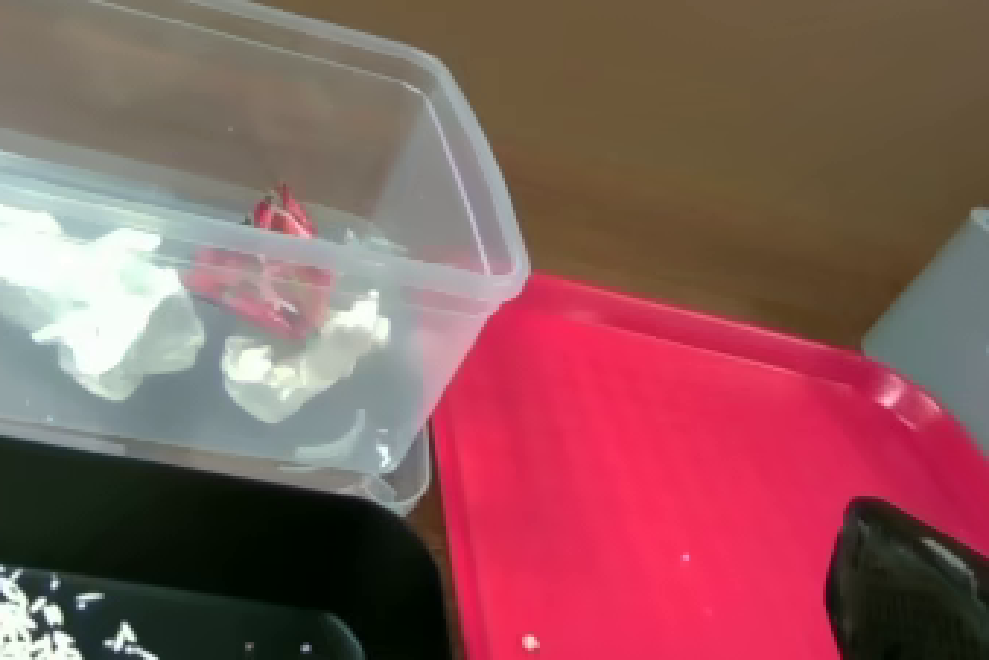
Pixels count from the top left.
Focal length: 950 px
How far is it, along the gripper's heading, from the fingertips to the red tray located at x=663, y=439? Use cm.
26.2cm
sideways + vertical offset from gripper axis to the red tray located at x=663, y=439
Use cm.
right 12.6cm; down 20.2cm
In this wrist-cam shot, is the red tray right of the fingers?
yes
